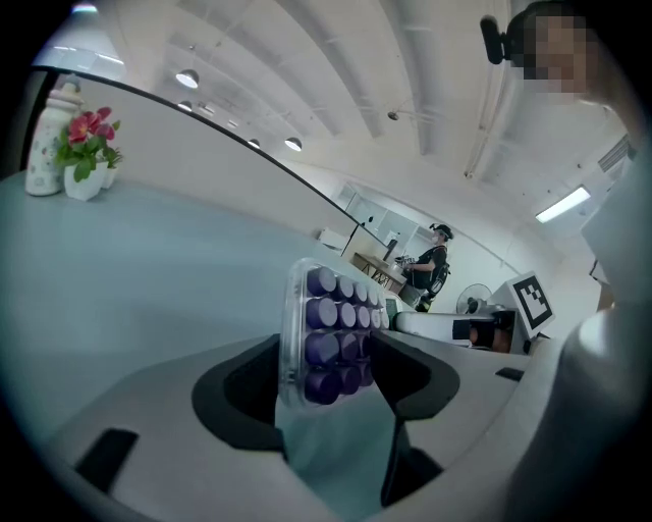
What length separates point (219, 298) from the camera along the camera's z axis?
17.1 cm

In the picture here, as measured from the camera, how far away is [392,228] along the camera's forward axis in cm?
502.3

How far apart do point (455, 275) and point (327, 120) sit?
5.243m

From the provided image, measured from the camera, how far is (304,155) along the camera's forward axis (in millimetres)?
4918

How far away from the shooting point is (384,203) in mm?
5010

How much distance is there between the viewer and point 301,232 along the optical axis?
2.770 ft

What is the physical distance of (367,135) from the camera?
3554 mm

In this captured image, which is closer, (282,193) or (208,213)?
(208,213)

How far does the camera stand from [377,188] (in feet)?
11.787

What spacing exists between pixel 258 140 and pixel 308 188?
6.945 m

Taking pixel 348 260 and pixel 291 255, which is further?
pixel 348 260

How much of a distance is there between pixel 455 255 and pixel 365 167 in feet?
10.250

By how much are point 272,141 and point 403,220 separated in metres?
6.400

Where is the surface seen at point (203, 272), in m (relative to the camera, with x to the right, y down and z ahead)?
(-0.179, 0.021, 0.188)

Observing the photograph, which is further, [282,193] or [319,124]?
[319,124]

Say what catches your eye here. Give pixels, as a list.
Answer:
- calculator (331, 330)
- person (438, 260)

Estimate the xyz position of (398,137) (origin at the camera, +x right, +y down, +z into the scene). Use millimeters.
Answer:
(1766, -2991, 3000)

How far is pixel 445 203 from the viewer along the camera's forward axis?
9.080ft
